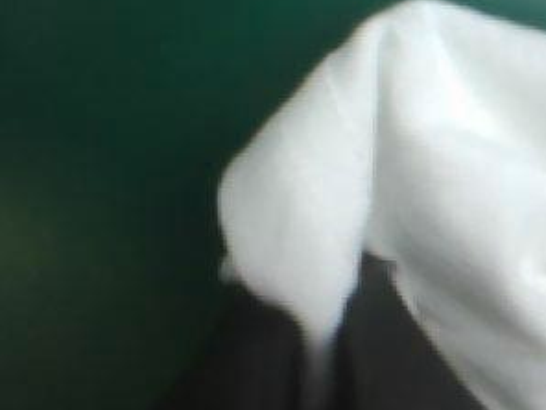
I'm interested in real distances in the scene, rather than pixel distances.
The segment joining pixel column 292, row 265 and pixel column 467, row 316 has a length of 2.5 centimeters.
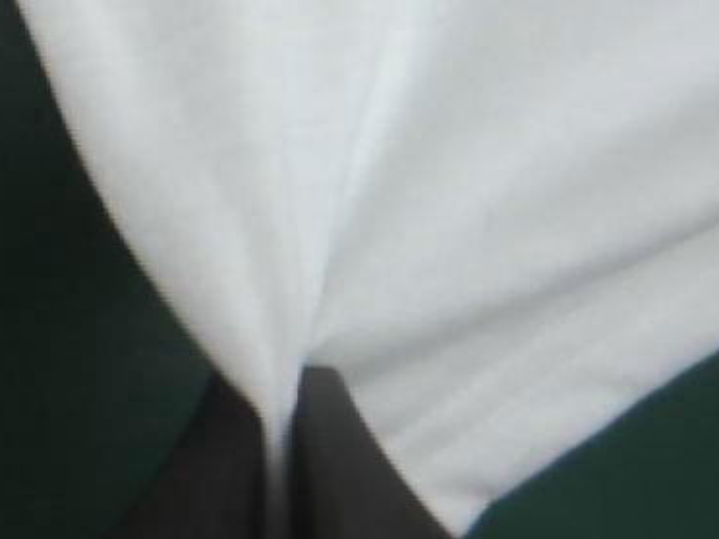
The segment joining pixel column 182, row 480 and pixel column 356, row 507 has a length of 1.6 centimeters.
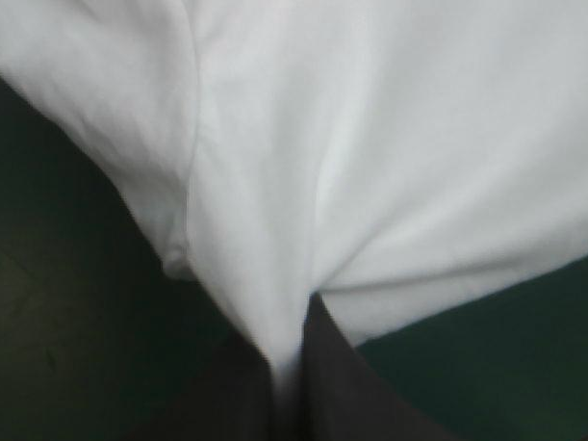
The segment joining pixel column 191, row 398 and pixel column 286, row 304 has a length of 4.0 centimeters.
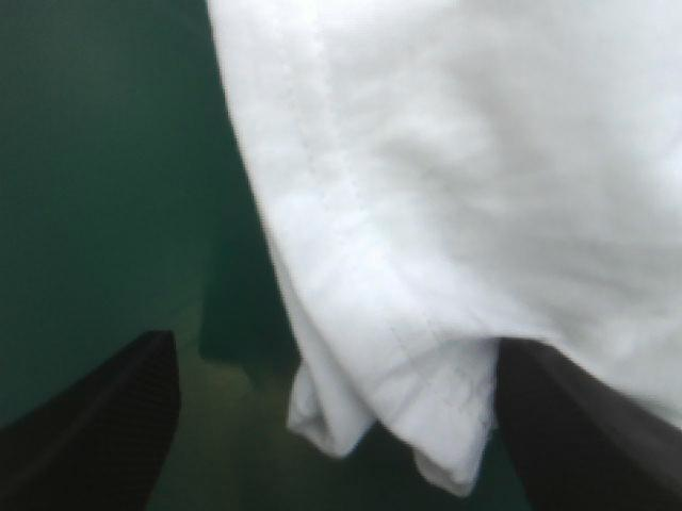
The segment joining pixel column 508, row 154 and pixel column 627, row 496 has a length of 7.1 centimeters.
